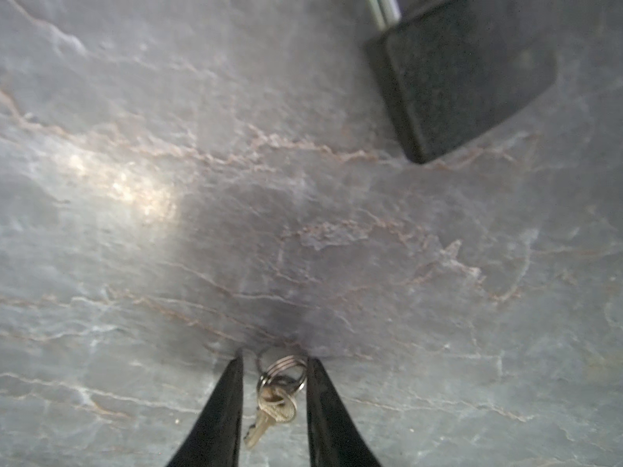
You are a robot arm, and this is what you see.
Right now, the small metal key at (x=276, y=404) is 19 millimetres from the gripper tips.
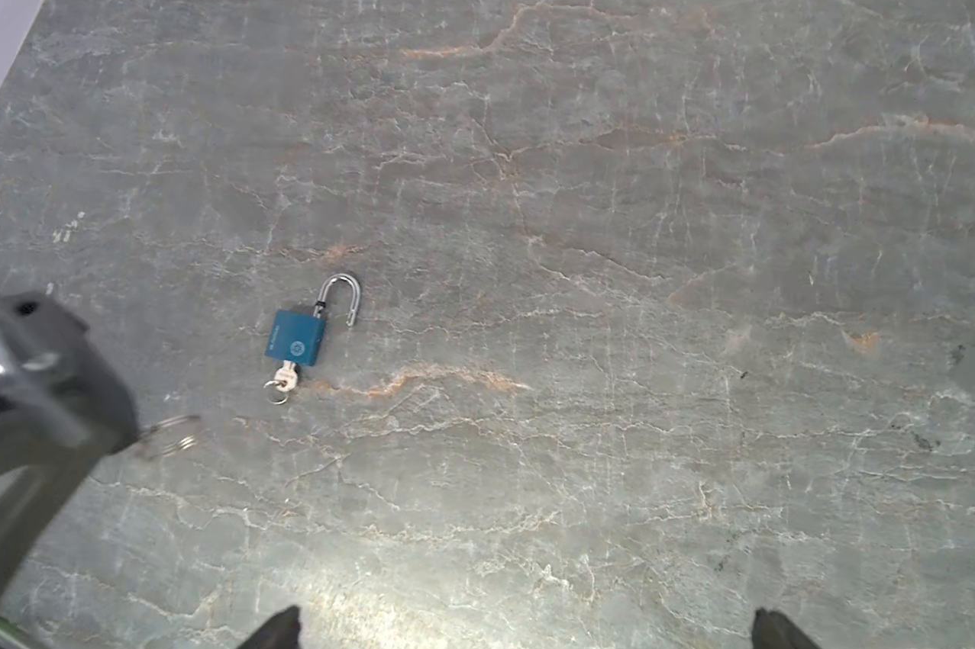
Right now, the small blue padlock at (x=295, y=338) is 340 millimetres from the gripper tips.
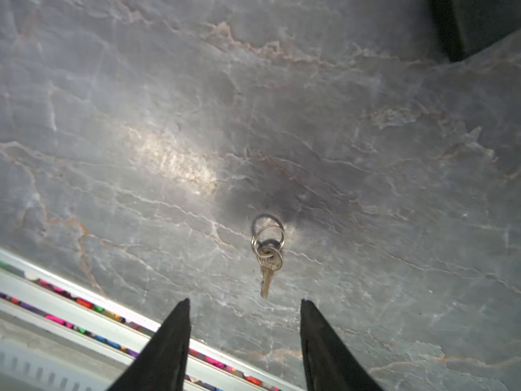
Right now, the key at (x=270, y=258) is 46 millimetres from the gripper tips.
